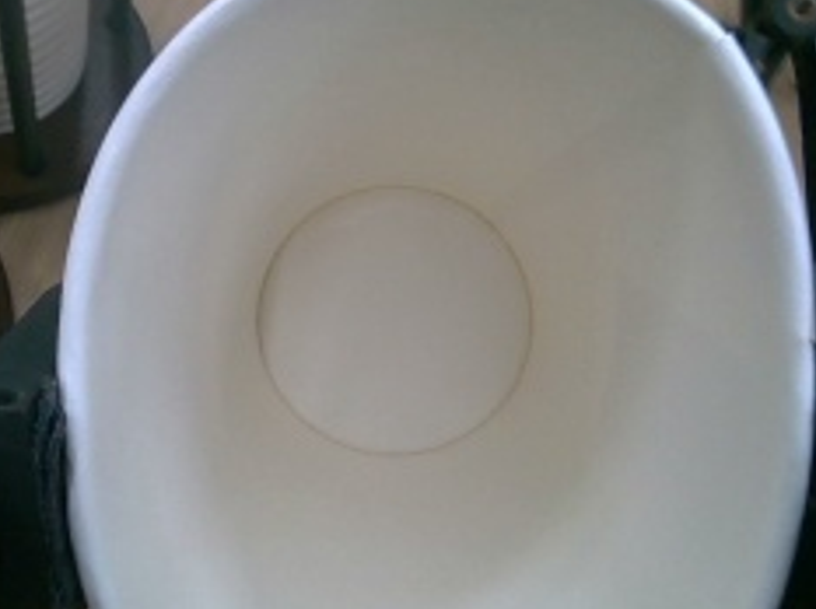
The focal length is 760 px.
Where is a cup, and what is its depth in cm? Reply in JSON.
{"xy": [439, 323], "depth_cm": 14.2}
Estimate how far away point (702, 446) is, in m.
0.081
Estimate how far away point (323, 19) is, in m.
0.082
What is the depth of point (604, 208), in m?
0.095
